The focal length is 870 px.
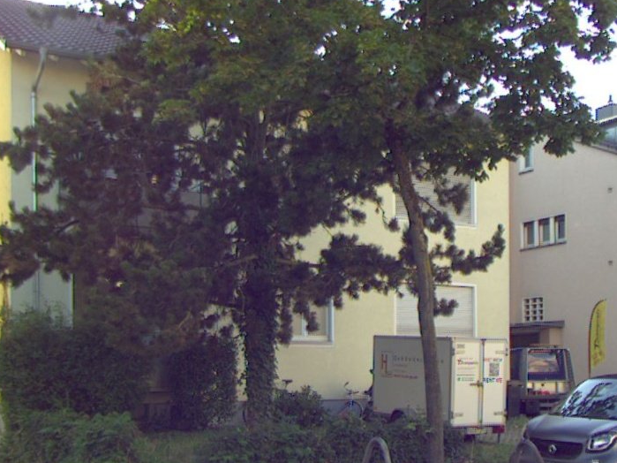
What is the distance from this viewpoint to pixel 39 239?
550 inches

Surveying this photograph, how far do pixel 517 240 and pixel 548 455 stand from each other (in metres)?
22.1

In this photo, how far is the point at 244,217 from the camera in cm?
1407

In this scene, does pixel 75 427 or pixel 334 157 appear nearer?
pixel 334 157

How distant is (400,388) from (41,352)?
666 cm

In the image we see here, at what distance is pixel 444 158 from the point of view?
34.2 ft

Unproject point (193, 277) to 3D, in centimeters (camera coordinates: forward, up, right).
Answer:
(1105, -57, -146)

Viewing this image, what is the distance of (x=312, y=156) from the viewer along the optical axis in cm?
1088

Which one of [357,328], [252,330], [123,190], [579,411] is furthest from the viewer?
[357,328]

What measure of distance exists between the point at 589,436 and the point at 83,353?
29.5 ft

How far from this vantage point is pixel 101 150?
1365 cm

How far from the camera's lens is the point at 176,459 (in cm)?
1178

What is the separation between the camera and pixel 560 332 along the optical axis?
96.0ft

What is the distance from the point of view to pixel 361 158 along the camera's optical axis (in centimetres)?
1092

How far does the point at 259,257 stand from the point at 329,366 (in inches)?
285

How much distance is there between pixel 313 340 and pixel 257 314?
8.11 metres

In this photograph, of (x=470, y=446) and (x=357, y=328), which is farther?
(x=357, y=328)

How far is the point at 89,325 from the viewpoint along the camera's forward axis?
538 inches

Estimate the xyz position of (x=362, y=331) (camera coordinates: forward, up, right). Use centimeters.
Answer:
(2172, -242, 134)

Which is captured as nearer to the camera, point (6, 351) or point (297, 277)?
point (297, 277)

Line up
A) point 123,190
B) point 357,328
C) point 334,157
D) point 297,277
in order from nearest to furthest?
point 334,157
point 297,277
point 123,190
point 357,328

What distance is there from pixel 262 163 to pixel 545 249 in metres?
19.7

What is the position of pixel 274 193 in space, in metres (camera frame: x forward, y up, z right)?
(11.14, 0.44, -0.44)
